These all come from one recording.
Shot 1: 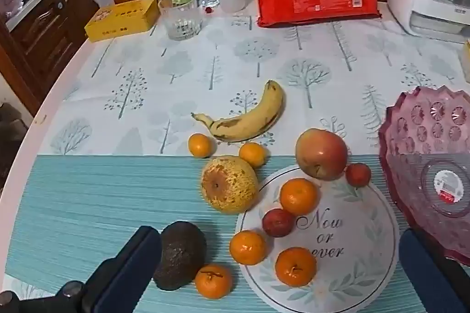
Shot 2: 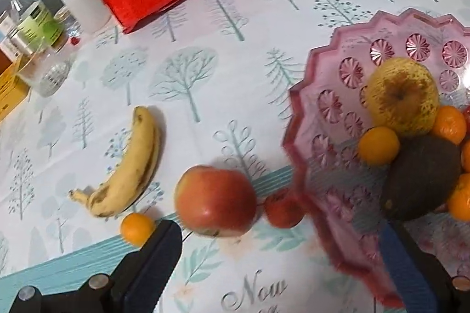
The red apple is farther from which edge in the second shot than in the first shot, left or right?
right

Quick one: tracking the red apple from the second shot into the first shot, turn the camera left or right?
right

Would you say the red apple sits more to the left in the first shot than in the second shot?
no

